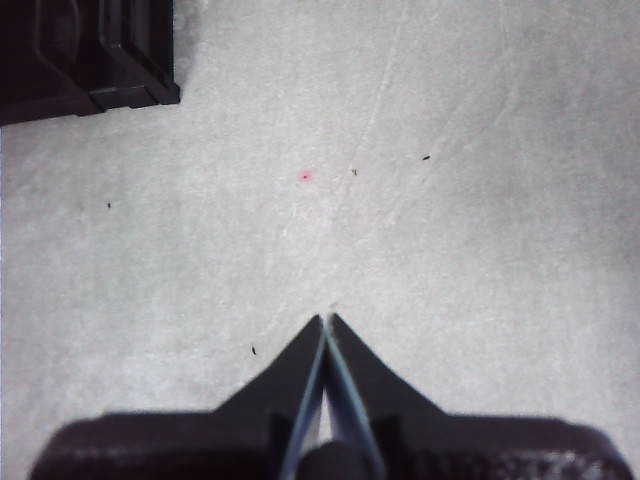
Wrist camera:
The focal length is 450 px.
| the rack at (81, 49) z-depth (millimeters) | 372 |
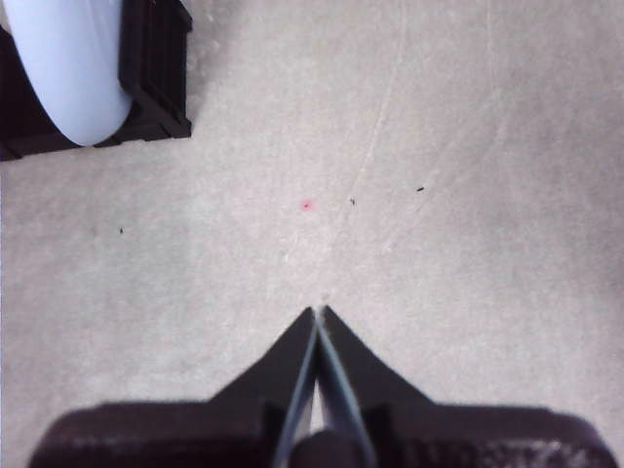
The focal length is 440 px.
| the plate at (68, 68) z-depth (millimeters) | 259 |
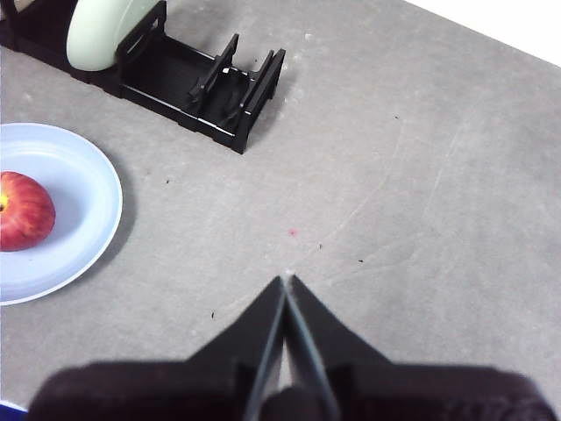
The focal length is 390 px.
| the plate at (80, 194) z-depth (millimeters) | 437 |
